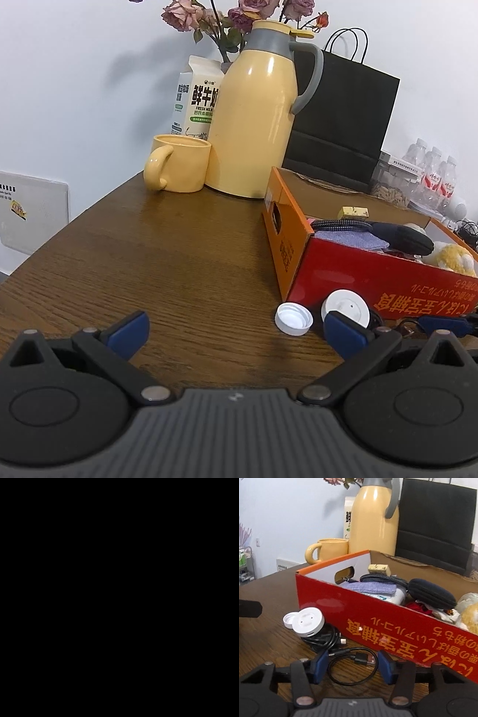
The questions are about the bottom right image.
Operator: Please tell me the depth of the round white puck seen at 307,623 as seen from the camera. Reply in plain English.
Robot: The round white puck seen at 307,623 lies at roughly 18.4cm from the camera.
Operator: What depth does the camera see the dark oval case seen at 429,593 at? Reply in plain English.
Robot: From the lens, the dark oval case seen at 429,593 is about 20.3cm away.
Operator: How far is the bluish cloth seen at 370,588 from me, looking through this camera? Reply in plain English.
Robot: Looking through the camera, the bluish cloth seen at 370,588 is about 23.2cm away.
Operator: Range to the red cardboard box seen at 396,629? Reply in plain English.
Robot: From where the picture was taken, the red cardboard box seen at 396,629 is about 15.7cm away.
